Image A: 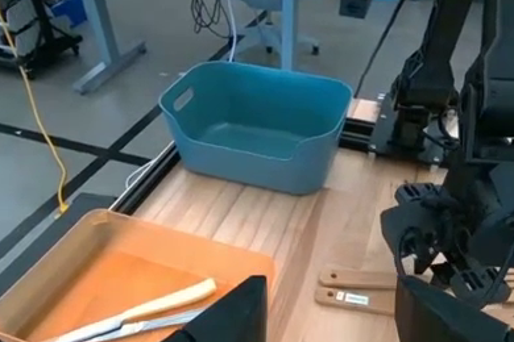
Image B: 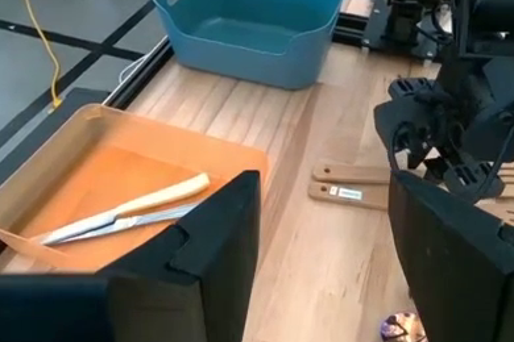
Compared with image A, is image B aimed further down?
Yes.

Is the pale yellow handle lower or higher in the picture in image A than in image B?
Lower.

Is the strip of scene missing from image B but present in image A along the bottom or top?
Top.

